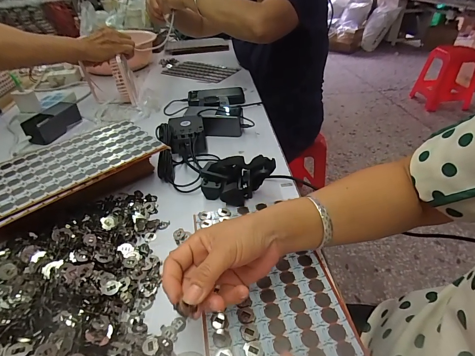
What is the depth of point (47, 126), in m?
0.665
